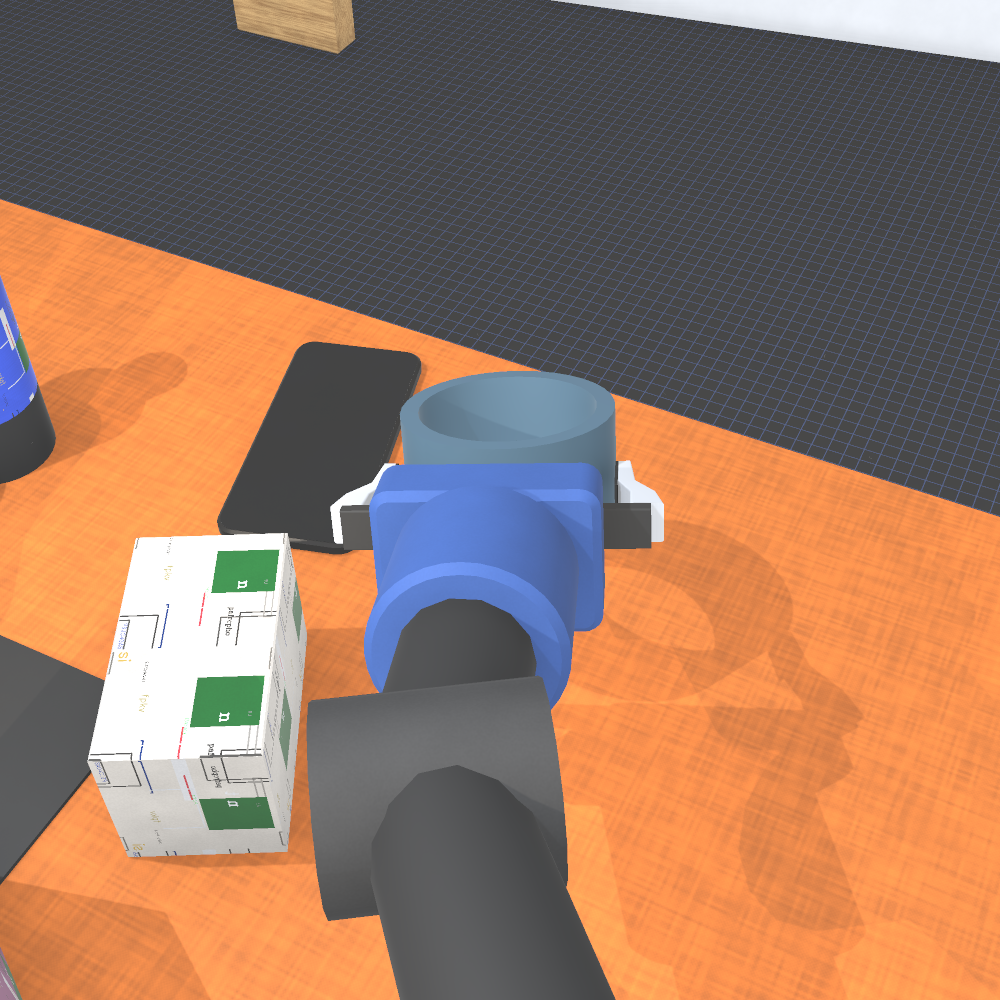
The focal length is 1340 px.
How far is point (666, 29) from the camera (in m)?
3.02
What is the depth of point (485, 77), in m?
2.89
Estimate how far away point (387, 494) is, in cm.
48.3
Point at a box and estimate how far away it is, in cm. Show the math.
Position in the image: (203, 697)
Edges: (183, 854), (212, 535)
Apparent size = sqrt((212 - 183)**2 + (854 - 535)**2) = 320 px
True size ~ 13.8 cm
Distance from the camera = focal length * true size / apparent size = 1340 * 13.8 / 320 = 57.8 cm
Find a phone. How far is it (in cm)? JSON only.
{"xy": [320, 442], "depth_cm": 73.8}
